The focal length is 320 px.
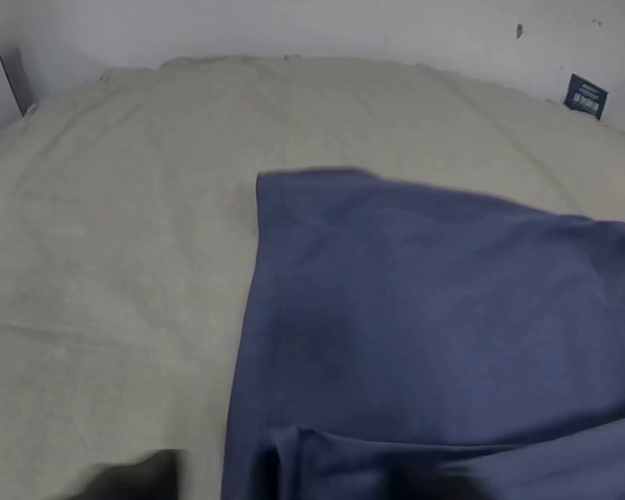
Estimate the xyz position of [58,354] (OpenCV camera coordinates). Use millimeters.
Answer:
(-156, 57, 146)

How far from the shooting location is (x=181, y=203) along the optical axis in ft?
0.789

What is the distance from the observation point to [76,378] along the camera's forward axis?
0.449ft

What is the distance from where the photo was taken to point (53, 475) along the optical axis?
0.096m

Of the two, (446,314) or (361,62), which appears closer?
(446,314)

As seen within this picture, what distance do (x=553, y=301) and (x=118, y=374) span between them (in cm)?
28.3

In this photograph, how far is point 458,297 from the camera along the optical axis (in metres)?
0.180

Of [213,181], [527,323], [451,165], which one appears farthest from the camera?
[451,165]

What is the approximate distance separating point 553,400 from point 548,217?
0.186m

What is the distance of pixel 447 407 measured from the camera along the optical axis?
134 millimetres

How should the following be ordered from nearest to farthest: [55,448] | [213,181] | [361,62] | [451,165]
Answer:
[55,448] < [213,181] < [451,165] < [361,62]

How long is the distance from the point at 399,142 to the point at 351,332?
235 millimetres

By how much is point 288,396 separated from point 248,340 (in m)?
0.037

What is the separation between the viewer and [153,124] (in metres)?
0.371

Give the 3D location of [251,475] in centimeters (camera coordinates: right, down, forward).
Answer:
(-2.4, 9.2, 10.6)

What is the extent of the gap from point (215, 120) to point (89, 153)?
0.166 metres

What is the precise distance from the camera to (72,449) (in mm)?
109

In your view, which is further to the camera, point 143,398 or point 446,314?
point 446,314

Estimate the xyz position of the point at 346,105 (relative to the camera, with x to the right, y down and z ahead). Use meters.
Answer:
(0.046, -0.193, 0.399)

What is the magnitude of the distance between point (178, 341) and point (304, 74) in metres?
0.529

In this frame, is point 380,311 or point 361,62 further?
point 361,62

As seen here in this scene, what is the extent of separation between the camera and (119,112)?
1.437ft

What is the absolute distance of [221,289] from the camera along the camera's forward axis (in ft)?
0.595
